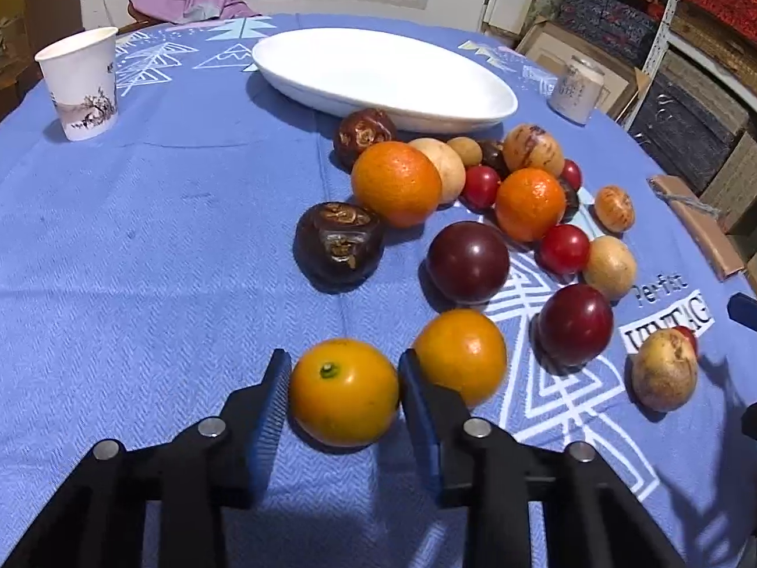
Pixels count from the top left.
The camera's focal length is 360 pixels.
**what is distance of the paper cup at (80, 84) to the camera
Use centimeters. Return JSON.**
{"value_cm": 18.8}

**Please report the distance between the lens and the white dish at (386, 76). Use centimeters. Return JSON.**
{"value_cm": 33.9}

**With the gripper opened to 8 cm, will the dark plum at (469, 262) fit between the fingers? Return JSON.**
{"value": true}

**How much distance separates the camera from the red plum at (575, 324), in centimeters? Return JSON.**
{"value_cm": 13.4}

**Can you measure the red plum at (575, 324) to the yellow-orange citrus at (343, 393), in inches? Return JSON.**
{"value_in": 4.3}

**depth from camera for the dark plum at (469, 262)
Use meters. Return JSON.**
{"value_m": 0.149}

